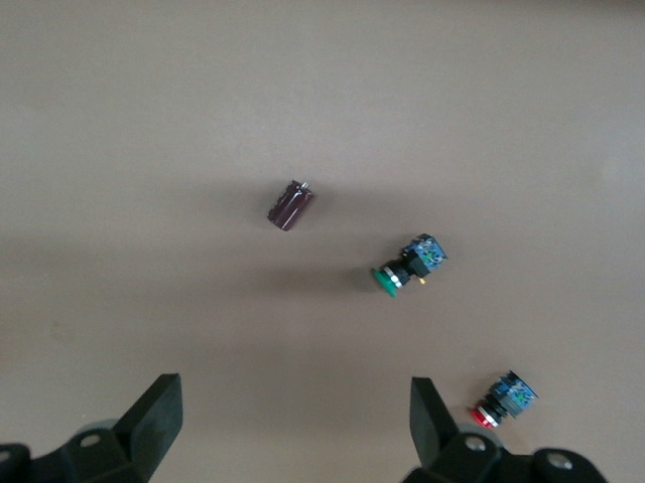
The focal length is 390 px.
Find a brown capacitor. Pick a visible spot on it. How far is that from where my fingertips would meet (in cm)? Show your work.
Where the fingertips would meet: at (299, 384), depth ≈ 16.4 cm
Brown capacitor: at (292, 203), depth ≈ 42.1 cm
Ahead = object depth − fingertip depth = 42.1 − 16.4 = 25.7 cm
Right of the fingertips ≈ -2.4 cm
Down from the fingertips ≈ -10.2 cm
Distance = √(ahead² + right² + down²) = √(25.7² + (-2.4)² + (-10.2)²) = 27.8 cm
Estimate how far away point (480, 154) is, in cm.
44.0
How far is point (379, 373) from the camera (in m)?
0.493
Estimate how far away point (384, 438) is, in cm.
51.3
